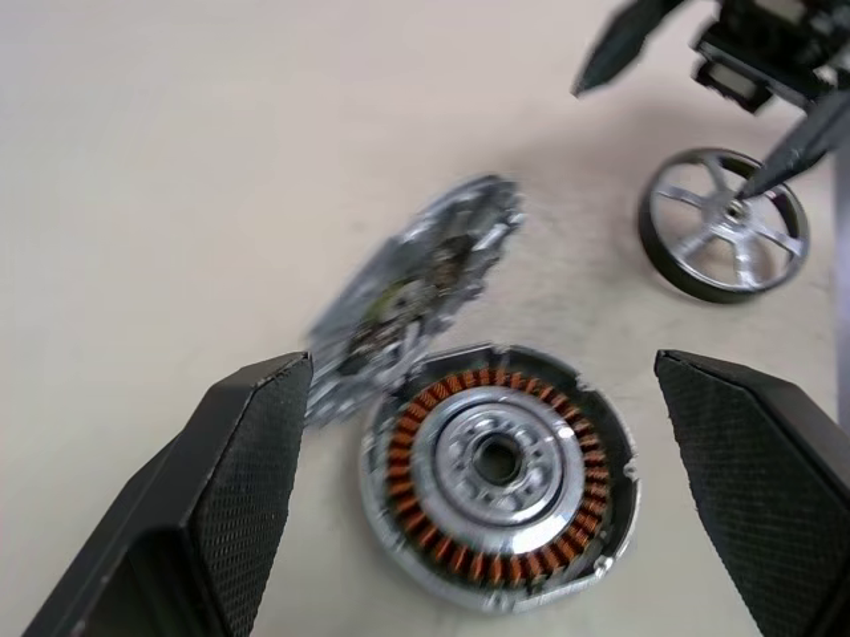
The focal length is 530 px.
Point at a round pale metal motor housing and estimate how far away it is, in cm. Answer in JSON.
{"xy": [500, 487], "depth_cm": 18.0}
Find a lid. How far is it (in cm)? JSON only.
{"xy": [408, 292], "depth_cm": 16.1}
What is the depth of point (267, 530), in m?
0.077
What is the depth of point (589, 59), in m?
0.241
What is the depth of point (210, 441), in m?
0.065
